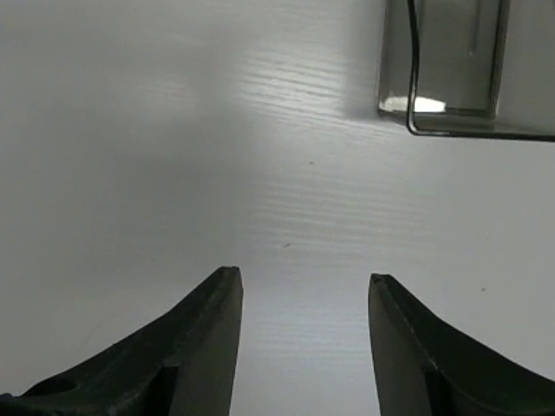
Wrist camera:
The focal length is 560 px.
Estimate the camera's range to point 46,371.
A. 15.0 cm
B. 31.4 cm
B. 31.4 cm
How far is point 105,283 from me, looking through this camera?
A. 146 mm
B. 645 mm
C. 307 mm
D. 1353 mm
C. 307 mm
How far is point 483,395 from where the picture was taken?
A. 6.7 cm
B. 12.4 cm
A. 6.7 cm
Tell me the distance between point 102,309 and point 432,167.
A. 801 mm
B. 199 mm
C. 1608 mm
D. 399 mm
B. 199 mm
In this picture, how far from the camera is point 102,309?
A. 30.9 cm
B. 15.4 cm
A. 30.9 cm
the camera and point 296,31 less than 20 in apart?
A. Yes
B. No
A. Yes
